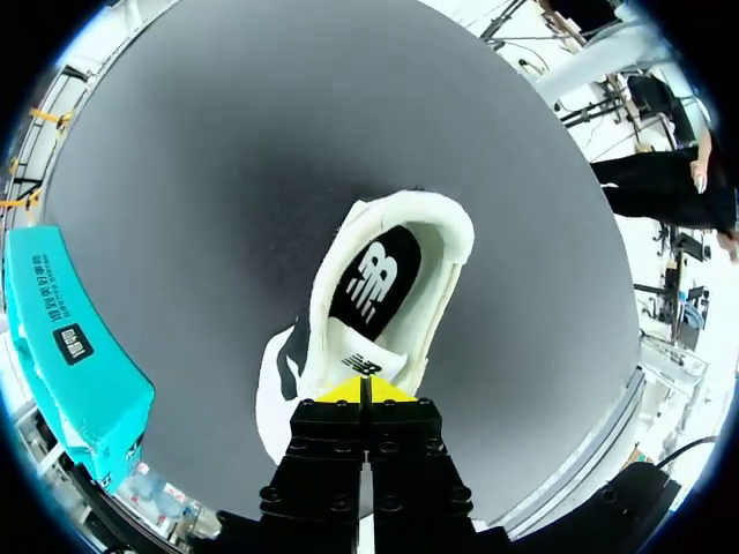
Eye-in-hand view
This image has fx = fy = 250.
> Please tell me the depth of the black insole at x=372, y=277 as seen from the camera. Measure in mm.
Depth: 185mm.
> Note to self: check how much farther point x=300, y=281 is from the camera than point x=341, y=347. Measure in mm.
82mm farther.
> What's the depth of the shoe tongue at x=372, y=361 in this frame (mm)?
Looks like 140mm.
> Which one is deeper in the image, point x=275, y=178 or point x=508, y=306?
It would be point x=508, y=306.
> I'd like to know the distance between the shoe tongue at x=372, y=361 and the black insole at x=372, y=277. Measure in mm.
About 68mm, straight-line.
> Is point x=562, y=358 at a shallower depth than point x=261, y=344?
no
